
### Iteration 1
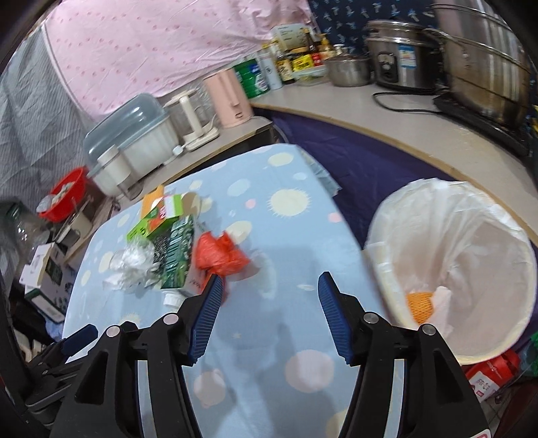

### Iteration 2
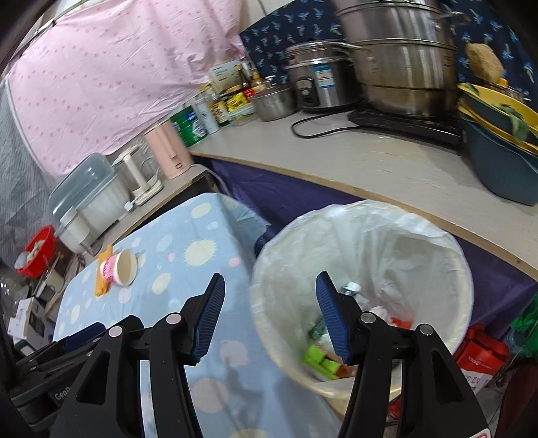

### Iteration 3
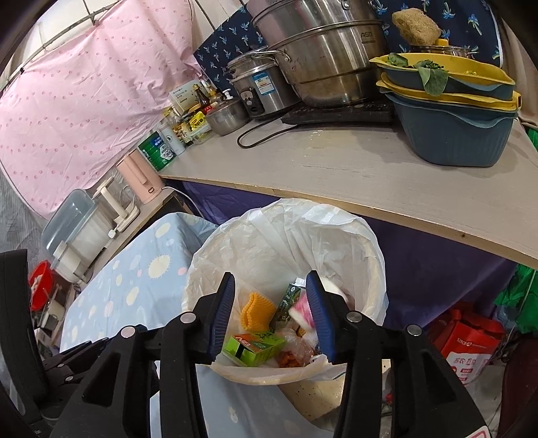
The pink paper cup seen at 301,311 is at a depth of 0.310 meters.
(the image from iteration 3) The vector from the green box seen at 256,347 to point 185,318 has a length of 0.190 meters.
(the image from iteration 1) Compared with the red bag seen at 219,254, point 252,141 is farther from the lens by 0.440 meters.
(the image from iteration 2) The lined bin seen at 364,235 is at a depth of 0.291 meters.
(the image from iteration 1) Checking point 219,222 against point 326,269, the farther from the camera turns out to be point 219,222.
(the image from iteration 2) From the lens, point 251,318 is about 0.242 meters away.
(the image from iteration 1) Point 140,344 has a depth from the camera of 0.064 meters.
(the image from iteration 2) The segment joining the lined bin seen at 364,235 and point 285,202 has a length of 0.385 meters.
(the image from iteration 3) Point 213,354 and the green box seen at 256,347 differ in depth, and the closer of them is point 213,354.
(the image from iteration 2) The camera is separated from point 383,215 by 0.247 meters.
